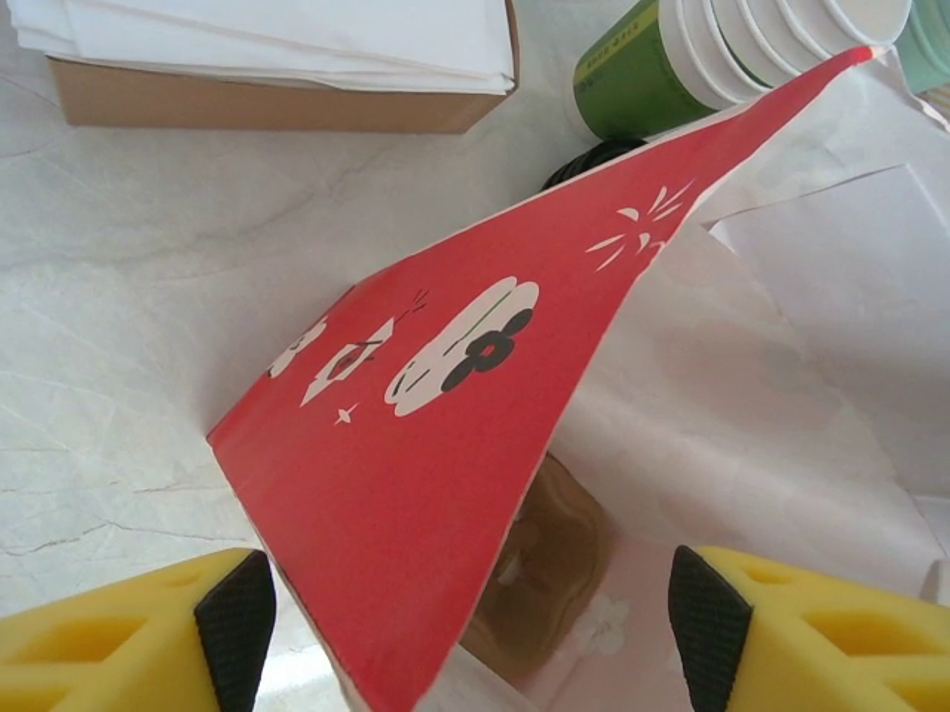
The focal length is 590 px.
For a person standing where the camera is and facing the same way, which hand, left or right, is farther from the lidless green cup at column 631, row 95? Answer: left
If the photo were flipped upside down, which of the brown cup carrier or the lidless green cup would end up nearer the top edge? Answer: the brown cup carrier
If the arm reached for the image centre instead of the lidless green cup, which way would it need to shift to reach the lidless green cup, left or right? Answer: right
